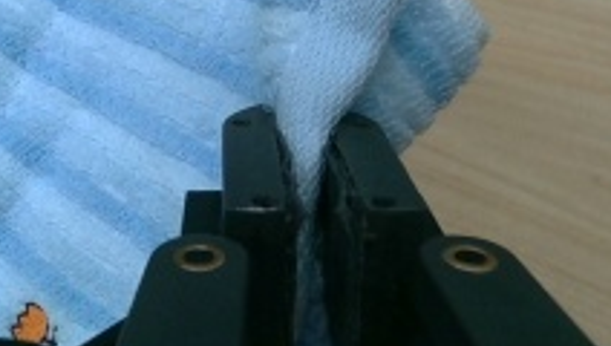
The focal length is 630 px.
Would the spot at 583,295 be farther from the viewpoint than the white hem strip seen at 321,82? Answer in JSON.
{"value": true}
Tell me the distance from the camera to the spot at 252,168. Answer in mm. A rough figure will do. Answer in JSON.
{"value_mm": 87}
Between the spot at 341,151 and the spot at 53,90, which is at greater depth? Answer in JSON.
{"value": "spot at 53,90"}
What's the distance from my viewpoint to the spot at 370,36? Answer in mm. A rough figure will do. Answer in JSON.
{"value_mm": 100}
